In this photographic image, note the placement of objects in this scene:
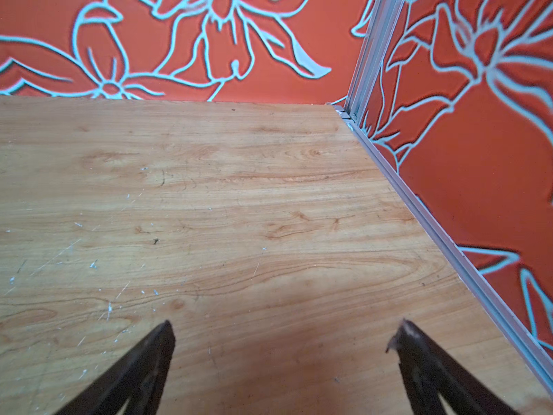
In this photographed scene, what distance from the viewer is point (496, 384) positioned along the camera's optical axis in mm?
169

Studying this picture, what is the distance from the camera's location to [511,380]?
0.562ft

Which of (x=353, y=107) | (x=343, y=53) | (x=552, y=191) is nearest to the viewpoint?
(x=552, y=191)

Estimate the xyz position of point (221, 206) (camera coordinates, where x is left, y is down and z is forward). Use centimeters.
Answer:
(6.0, -0.2, 25.4)

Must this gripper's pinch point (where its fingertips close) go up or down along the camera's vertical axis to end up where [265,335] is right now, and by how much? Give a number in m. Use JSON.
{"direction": "down", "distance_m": 0.041}

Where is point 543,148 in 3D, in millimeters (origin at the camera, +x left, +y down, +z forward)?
(-265, -55, 220)

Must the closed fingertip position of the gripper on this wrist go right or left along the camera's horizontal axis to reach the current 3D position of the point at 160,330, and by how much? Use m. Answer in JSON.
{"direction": "left", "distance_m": 0.046}

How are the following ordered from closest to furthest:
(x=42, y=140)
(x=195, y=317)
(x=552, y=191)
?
(x=195, y=317), (x=552, y=191), (x=42, y=140)

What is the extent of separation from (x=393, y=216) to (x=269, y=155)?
0.579 ft

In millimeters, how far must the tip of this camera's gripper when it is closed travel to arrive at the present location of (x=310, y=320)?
100

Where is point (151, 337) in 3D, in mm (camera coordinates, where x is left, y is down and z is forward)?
(44, 43, 85)

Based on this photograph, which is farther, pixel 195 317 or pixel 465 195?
pixel 465 195

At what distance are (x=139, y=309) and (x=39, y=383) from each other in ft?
0.190

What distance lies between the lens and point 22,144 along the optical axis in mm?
286

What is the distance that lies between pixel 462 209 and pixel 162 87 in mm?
508

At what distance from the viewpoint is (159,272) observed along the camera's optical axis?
199 mm

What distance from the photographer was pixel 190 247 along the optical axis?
0.217 metres

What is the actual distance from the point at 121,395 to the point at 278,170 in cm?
25.9

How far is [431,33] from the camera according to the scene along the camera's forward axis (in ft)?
1.063

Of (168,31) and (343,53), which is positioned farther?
(343,53)

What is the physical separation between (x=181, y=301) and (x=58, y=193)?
17.7 centimetres

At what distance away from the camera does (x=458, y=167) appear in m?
0.304

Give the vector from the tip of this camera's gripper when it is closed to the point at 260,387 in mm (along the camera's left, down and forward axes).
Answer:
(13, 62, 60)

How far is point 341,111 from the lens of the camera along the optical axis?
0.496 metres

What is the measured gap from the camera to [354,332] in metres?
0.183

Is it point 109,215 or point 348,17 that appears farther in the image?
point 348,17

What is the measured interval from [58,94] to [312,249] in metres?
0.477
